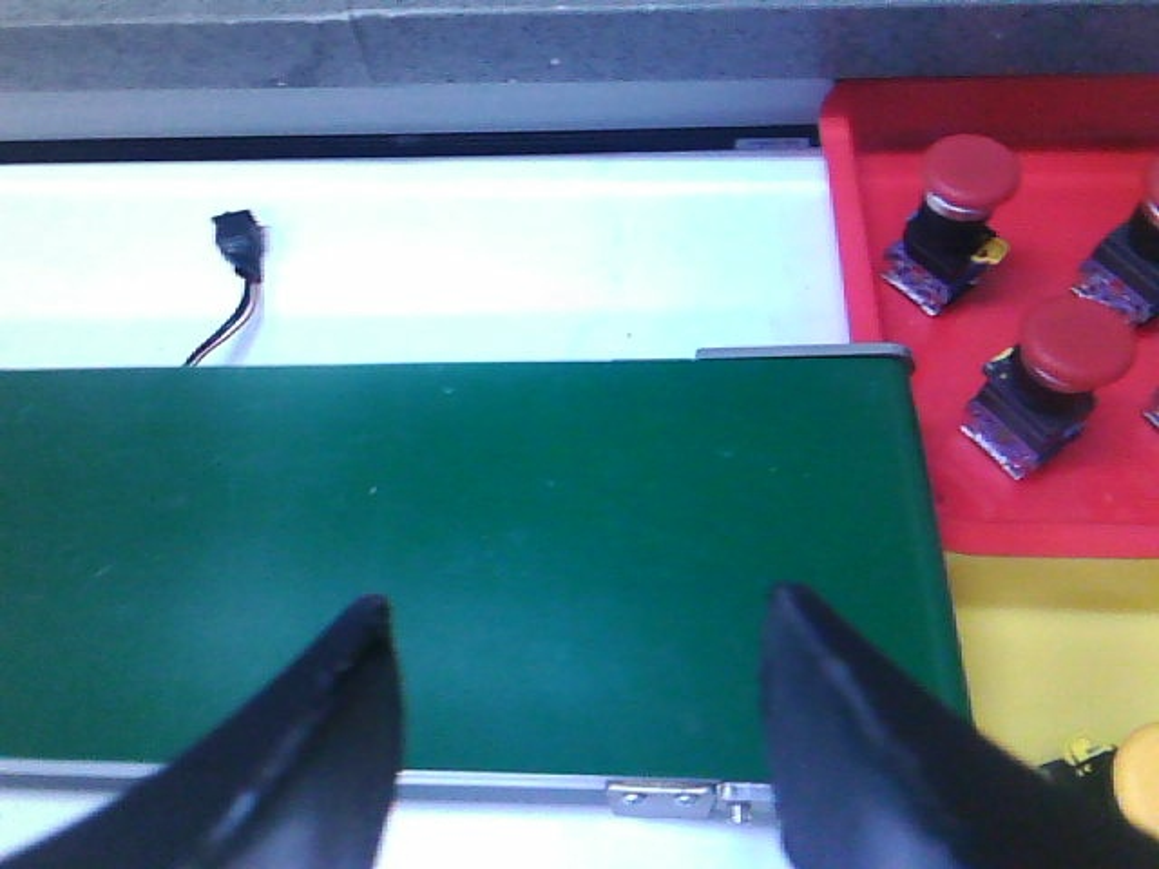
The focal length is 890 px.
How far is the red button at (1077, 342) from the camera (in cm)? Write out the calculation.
Actual size ≈ 3.5 cm
Opposite edges: (1077, 297), (1077, 391)
Apparent size = 391 - 297 = 94 px
Distance = focal length × actual size / apparent size = 890 × 3.5 / 94 = 33.1 cm
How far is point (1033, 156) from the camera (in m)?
0.450
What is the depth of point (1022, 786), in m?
0.070
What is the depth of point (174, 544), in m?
0.311
